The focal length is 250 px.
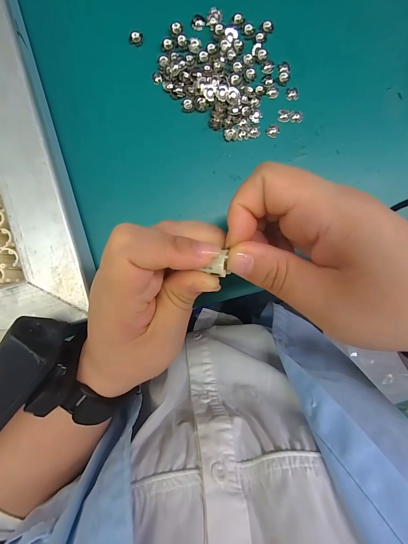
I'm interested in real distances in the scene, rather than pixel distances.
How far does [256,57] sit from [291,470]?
0.293 m

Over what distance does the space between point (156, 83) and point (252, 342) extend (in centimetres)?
26.1

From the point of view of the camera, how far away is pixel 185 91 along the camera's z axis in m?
0.198

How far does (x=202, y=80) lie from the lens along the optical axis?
0.629ft

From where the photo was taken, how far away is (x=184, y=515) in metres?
0.142

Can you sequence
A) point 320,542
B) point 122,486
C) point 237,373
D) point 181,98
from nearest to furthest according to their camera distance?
point 320,542 → point 122,486 → point 181,98 → point 237,373

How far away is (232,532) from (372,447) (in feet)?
0.311

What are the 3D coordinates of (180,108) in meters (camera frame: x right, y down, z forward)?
(-0.019, -0.129, 0.201)

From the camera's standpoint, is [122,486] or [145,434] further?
[145,434]

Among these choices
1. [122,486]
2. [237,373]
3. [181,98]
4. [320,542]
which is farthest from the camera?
[237,373]

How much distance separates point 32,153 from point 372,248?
20.1 cm

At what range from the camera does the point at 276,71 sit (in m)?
0.203

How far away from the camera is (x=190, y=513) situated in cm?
14.3

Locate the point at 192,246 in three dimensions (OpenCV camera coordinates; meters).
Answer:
(-0.005, -0.011, 0.115)

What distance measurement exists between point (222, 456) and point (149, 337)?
0.101 m

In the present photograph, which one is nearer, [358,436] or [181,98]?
[358,436]

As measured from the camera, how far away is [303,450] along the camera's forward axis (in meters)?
0.166

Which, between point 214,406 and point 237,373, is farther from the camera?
point 237,373

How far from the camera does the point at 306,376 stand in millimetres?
204

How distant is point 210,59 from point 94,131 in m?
0.106

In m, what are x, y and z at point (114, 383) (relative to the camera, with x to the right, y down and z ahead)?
(-0.054, 0.068, 0.155)

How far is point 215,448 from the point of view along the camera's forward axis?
0.554 ft

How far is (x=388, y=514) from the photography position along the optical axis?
0.432ft
